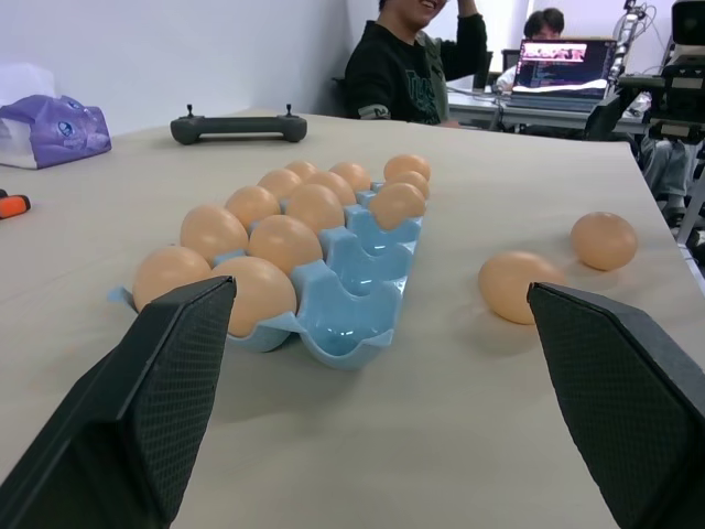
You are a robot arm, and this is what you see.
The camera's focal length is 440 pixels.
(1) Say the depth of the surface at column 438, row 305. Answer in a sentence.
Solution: I'd say 10.3 inches.
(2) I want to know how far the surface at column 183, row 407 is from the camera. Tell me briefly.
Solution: Looks like 2.9 inches.
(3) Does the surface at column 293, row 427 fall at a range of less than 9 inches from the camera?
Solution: Yes.
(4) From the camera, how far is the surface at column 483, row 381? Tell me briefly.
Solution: Around 7.8 inches.
